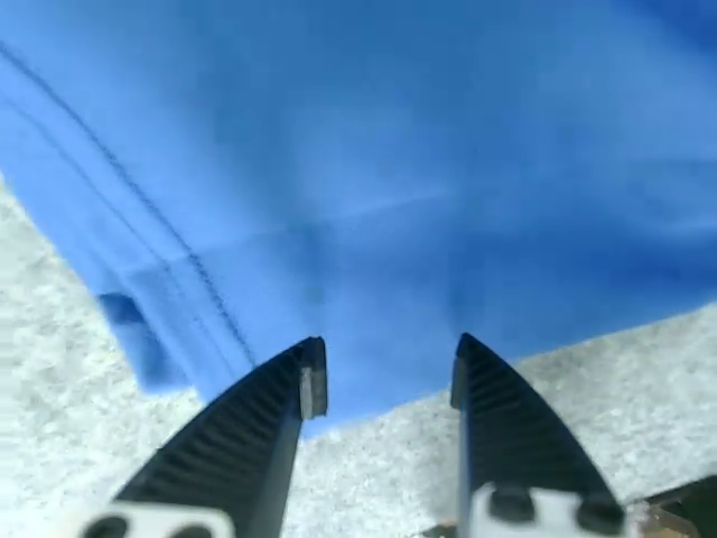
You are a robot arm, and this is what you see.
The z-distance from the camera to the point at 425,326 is 16.3 centimetres.
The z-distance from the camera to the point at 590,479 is 8.1 centimetres.
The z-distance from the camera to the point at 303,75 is 12.5 centimetres.
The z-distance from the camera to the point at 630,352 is 17.6 centimetres.
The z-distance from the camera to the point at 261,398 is 10.6 centimetres.
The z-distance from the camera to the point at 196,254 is 14.5 centimetres.
